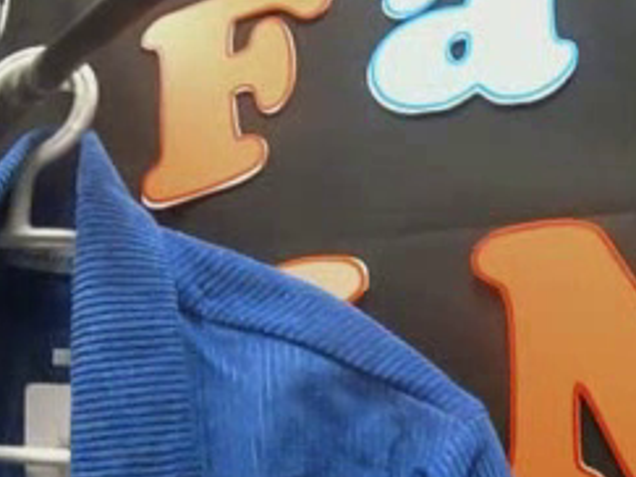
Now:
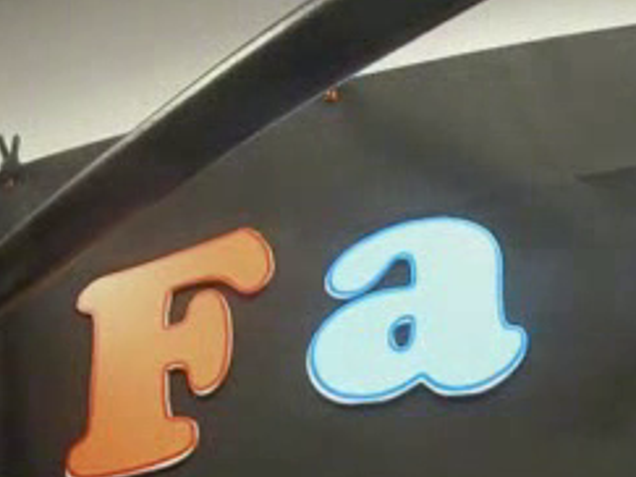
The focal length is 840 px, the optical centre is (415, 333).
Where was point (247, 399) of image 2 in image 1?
[311, 114]
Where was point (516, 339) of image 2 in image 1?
[567, 53]
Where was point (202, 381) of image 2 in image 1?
[269, 101]
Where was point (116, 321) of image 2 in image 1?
[181, 53]
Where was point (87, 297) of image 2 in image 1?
[152, 40]
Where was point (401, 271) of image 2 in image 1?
out of view
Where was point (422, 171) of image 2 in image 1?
out of view
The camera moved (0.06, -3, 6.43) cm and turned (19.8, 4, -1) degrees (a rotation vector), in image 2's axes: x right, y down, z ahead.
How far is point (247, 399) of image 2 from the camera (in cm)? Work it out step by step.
Match in image 1: (311, 114)
Lens distortion: too large to triangulate
Depth ~ 90.5 cm
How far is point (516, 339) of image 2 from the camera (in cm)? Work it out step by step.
Match in image 1: (567, 53)
Lens distortion: too large to triangulate
Depth ~ 83.8 cm
